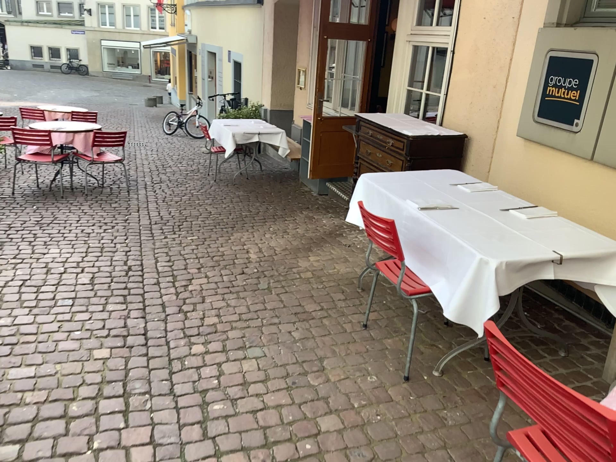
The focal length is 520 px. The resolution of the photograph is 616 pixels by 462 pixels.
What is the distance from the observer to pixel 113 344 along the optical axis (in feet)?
8.75

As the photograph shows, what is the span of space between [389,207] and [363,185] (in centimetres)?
47

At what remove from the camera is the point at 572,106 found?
10.0ft

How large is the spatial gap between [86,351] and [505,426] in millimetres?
1999

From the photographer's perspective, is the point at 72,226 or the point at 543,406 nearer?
the point at 543,406

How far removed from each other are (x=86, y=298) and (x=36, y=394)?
41.3 inches

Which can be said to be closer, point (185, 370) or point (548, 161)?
point (185, 370)

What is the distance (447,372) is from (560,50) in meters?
2.08

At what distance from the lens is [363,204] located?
314cm

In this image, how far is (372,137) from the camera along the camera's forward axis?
4.56 metres

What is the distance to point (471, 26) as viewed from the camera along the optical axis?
13.4 feet

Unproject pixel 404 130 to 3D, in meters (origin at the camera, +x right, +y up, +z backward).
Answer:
(0.83, 0.83, -4.24)

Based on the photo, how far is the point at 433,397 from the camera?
7.45 ft

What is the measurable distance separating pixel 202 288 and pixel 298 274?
698 millimetres

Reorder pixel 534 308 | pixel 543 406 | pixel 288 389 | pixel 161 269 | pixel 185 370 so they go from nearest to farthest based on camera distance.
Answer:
1. pixel 543 406
2. pixel 288 389
3. pixel 185 370
4. pixel 534 308
5. pixel 161 269

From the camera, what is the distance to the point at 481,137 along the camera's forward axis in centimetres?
403

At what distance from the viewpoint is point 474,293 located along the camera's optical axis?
6.97 feet

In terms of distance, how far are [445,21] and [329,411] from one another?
3693mm

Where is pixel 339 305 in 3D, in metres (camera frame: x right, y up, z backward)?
(0.22, -0.46, -3.18)

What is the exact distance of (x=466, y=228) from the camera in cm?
241

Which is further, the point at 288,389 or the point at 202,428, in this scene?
the point at 288,389

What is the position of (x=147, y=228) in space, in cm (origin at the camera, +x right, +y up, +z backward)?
(-142, 2, -470)

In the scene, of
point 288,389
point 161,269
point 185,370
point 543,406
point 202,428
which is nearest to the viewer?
point 543,406
